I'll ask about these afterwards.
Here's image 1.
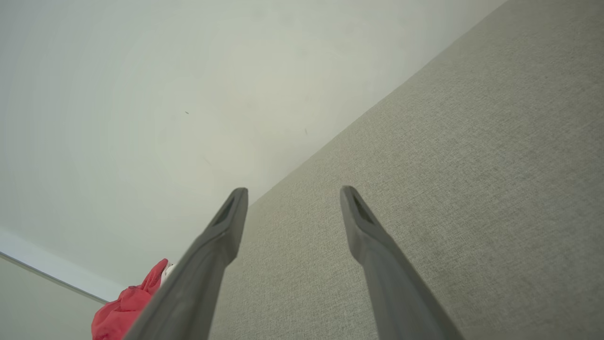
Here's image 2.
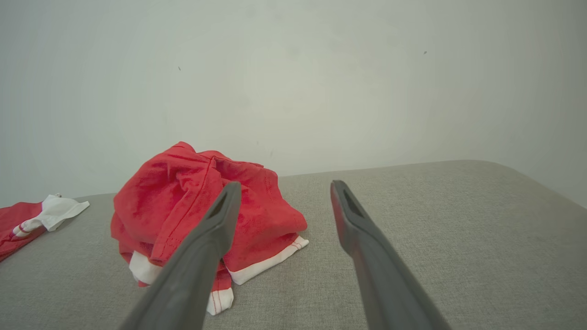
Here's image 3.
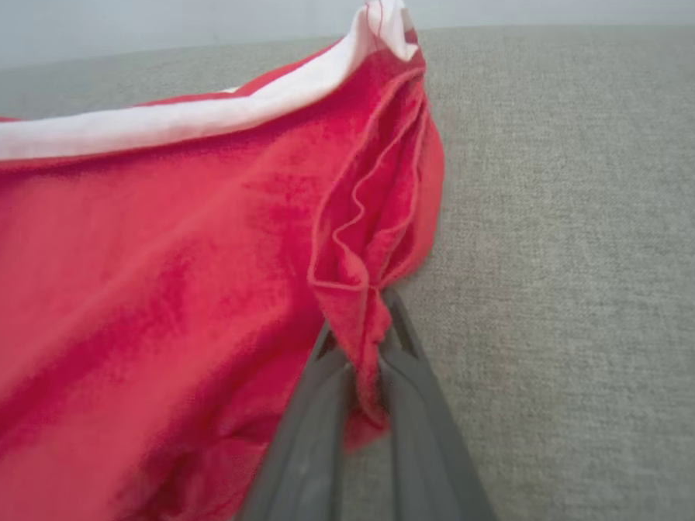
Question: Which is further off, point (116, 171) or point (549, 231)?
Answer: point (116, 171)

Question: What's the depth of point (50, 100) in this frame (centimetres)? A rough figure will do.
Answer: 25

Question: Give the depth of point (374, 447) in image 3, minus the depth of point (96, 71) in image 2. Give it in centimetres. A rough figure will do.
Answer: -47

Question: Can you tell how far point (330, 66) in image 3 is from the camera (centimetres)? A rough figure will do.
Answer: 15

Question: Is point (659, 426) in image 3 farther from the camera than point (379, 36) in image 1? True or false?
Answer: False.

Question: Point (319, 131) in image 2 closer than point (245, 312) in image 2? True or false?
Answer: False.

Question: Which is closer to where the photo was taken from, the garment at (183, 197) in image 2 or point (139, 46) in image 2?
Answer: garment at (183, 197) in image 2

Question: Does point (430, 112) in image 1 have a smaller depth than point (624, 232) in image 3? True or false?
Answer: False.

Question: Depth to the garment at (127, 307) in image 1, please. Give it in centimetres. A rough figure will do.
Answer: 45

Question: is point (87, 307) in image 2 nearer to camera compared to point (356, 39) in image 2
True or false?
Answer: True.

